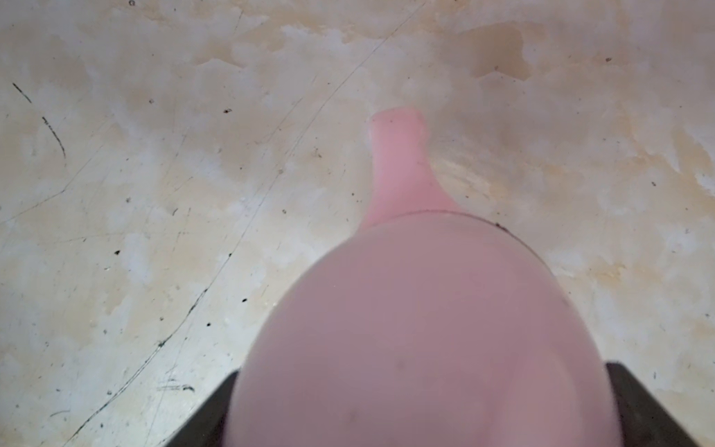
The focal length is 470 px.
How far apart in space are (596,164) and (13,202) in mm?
310

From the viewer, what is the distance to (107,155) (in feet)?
0.88

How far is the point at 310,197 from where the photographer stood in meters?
0.25

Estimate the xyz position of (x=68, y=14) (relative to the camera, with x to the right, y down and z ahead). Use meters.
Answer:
(-0.156, -0.108, 0.264)

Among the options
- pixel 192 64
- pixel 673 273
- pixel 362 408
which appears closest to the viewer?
pixel 362 408

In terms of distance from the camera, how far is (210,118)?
258 mm

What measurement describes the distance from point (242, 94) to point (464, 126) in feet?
0.40

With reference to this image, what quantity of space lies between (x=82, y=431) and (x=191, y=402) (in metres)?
0.06

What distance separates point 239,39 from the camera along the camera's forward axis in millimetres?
252

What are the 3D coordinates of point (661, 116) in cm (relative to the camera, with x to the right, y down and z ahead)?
(16.1, -5.2, 22.2)

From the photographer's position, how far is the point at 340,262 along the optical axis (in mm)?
83

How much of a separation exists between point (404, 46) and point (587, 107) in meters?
0.10

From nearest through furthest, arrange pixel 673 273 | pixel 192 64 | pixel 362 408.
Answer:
pixel 362 408 < pixel 673 273 < pixel 192 64

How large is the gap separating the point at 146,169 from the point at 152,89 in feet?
0.13

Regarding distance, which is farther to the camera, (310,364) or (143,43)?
(143,43)

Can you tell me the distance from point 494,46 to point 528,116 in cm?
4.0

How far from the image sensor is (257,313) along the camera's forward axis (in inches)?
10.33

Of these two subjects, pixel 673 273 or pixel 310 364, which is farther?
pixel 673 273

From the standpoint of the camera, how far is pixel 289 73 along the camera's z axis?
0.25 metres

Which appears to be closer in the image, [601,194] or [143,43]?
[601,194]

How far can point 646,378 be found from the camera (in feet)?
0.77

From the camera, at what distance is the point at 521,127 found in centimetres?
23.4

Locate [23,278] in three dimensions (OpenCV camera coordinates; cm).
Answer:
(-17.2, 2.3, 27.9)
